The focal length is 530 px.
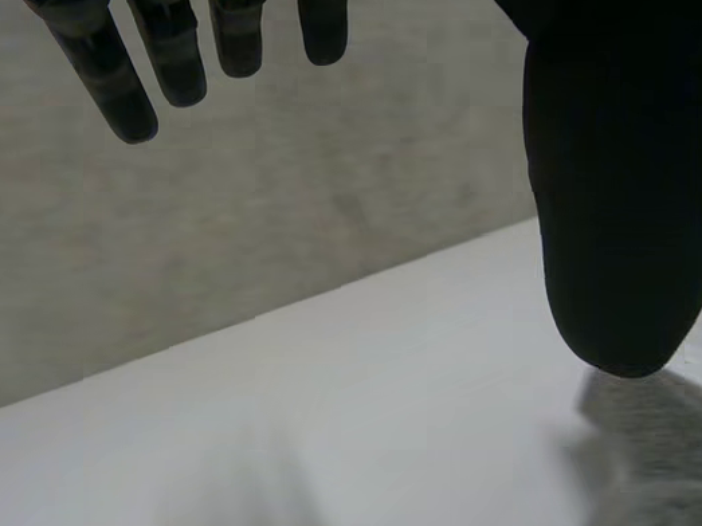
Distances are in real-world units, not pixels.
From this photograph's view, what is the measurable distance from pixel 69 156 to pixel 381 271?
0.42m

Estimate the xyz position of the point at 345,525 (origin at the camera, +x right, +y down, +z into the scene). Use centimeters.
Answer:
(-0.4, 17.5, 34.9)

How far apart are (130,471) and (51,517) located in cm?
6.6

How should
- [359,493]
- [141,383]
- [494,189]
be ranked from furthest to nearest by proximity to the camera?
[494,189], [141,383], [359,493]

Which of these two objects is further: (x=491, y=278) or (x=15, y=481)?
(x=491, y=278)

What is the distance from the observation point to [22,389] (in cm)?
62.1

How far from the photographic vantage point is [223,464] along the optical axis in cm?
43.7

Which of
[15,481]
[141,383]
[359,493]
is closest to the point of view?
[359,493]

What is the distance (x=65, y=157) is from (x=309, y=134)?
28.8 cm

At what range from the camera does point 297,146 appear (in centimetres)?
67.5

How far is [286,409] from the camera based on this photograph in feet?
1.62

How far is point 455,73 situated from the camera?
72.4cm

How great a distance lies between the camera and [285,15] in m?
0.64

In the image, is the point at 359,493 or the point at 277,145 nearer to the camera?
the point at 359,493

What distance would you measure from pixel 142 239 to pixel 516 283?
45.2cm

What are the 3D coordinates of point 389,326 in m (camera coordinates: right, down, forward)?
(0.044, 0.072, 0.599)

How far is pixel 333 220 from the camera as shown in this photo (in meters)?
0.71

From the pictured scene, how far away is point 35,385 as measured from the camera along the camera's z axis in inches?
24.61

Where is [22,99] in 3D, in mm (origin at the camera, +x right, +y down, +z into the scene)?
(-359, -178, 563)

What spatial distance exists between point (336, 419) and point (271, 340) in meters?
0.19

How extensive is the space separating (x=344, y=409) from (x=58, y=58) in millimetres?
484

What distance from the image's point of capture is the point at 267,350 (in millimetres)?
606
